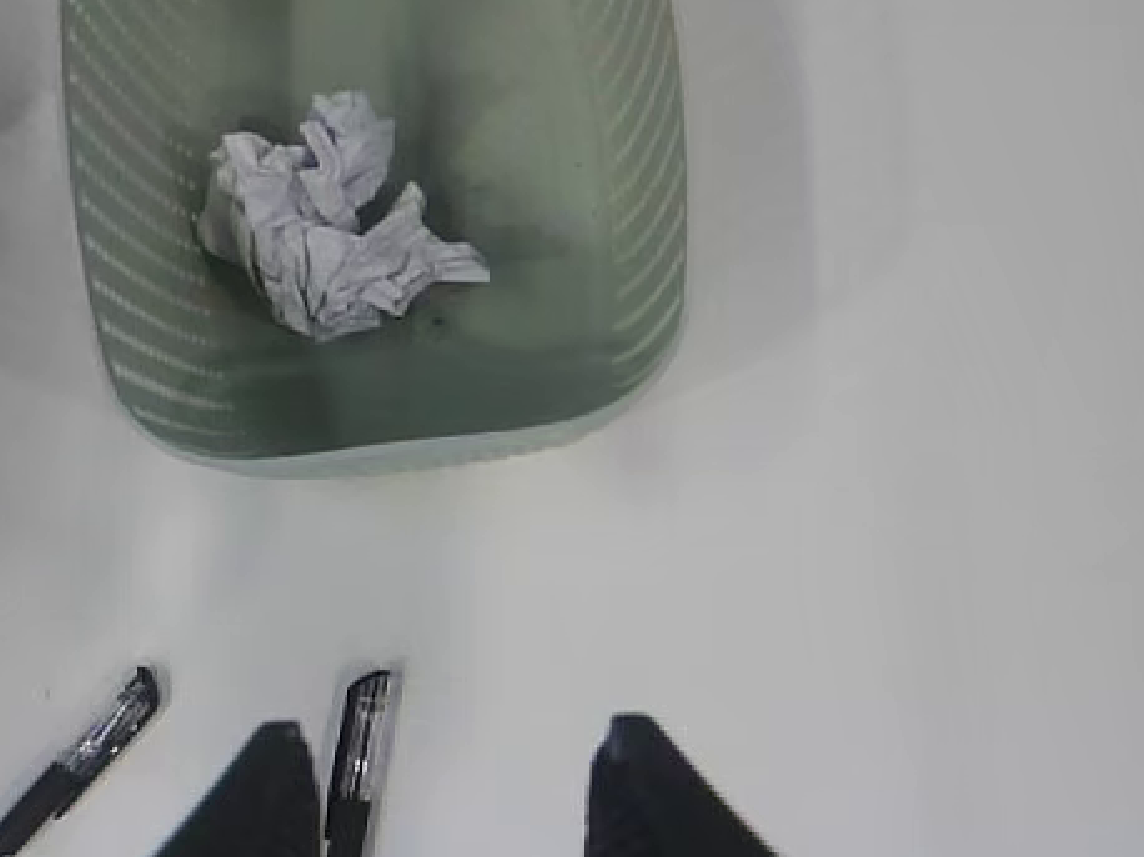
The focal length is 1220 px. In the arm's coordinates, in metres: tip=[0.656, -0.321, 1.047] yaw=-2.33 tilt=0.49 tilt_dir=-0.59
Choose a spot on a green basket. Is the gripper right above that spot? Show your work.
Green basket: pixel (525, 71)
Spot straight below the gripper: (502, 625)
Gap right in the picture ≈ 0.010 m
Gap up in the picture ≈ 0.177 m
Picture right, in the arm's axes = (cos(yaw), sin(yaw)) = (cos(-2.33), sin(-2.33)) = (-0.688, -0.725)
Picture up, in the arm's axes = (-sin(yaw), cos(yaw)) = (0.725, -0.688)
Move = gap right × picture right + gap up × picture up = 0.010 × (-0.688, -0.725) + 0.177 × (0.725, -0.688) = (0.121, -0.129) m
Target = tip + move = (0.656, -0.321) + (0.121, -0.129) = (0.777, -0.450) m
Length of the move = √(0.121² + (-0.129)²) = 0.177 m
Lined up (within 0.02 m)? 0.177 ≥ 0.02, so no
